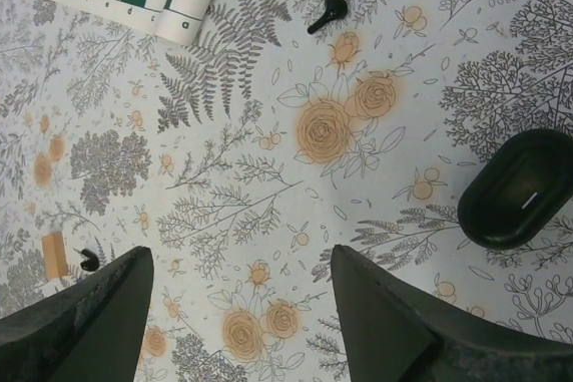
Need the left-right offset of the tan wooden block at pixel (52, 240) wrt the fingertips. In inches, please. A rough figure will do. 8 in left
How much reach is still needed along the approach axis to get level with the tan wooden block at pixel (52, 240), in inches? A rough figure will do. 8 in
